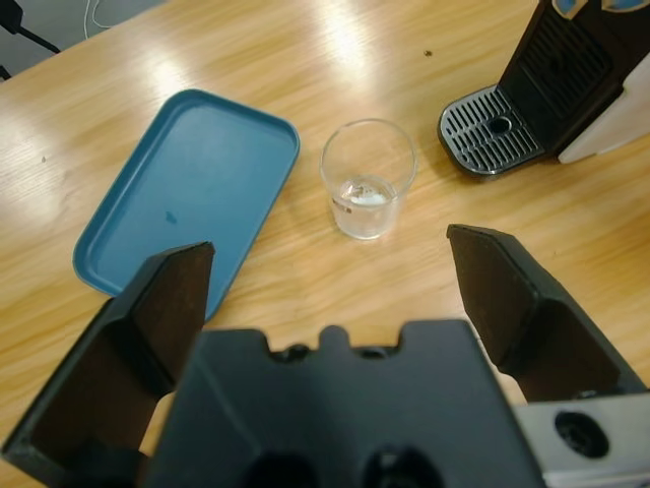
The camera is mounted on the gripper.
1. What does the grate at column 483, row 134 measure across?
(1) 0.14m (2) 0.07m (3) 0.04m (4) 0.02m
(2)
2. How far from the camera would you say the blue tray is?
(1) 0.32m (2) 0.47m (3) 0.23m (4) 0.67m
(1)
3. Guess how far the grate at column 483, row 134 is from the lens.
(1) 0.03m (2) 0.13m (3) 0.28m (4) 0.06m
(3)
